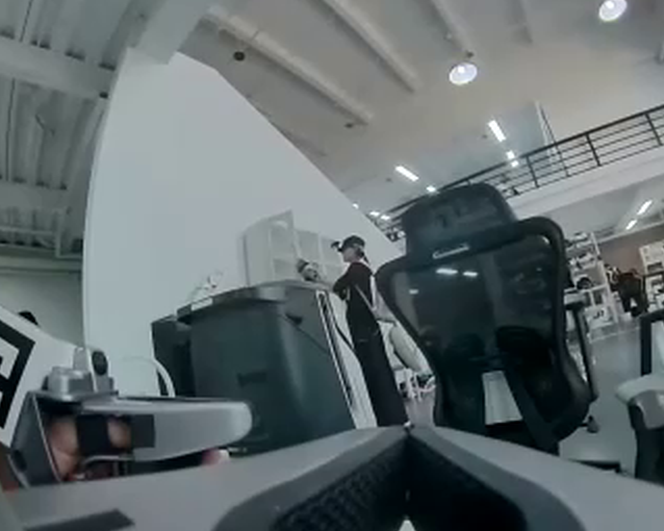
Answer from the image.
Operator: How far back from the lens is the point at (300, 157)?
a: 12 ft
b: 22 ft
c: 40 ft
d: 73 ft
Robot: a
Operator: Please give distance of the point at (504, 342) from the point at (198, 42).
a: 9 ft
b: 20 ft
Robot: b
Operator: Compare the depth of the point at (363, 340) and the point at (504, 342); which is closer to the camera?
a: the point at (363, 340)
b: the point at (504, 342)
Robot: b
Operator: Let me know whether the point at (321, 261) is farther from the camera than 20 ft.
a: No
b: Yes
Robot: a
